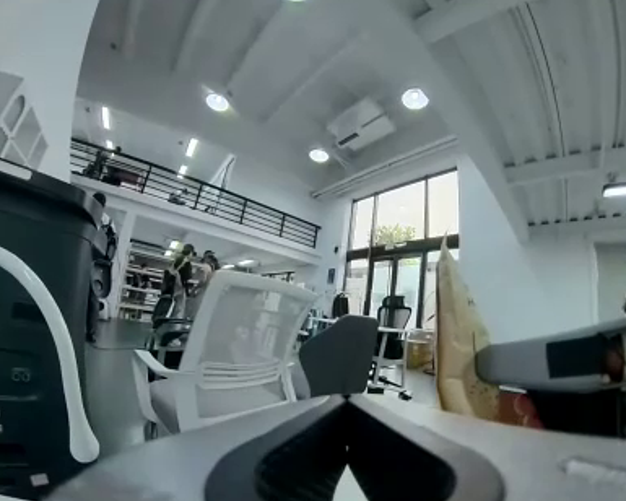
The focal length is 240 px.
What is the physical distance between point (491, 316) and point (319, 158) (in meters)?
5.142

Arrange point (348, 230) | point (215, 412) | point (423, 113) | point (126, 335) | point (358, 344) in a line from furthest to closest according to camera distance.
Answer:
point (348, 230) → point (423, 113) → point (126, 335) → point (358, 344) → point (215, 412)

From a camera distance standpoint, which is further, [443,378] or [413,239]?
[413,239]

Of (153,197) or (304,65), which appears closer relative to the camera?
(304,65)

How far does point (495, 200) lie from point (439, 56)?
351.5 centimetres

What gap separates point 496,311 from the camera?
3320 mm

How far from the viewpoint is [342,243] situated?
6302 millimetres

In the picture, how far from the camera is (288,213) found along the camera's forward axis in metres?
6.735

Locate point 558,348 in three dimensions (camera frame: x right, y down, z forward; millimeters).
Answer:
(129, 51, 86)

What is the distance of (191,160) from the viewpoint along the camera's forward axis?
5528 mm

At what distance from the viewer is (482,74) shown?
1317 millimetres

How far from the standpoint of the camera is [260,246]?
605.9 cm

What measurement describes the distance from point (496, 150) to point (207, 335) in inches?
110.64

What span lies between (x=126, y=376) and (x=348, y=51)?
17.297 feet

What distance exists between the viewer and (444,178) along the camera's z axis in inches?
184.55

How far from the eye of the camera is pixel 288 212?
6747 millimetres

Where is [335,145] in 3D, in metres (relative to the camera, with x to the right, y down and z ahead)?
(0.538, -2.632, 5.878)

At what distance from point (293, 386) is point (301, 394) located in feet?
0.173

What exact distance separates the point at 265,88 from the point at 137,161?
322.8 centimetres

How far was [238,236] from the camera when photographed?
19.053ft

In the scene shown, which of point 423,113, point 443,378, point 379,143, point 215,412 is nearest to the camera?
point 443,378

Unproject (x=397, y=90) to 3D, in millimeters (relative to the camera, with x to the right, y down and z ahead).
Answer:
(1553, -3111, 4102)

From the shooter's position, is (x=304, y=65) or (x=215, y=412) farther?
(x=304, y=65)
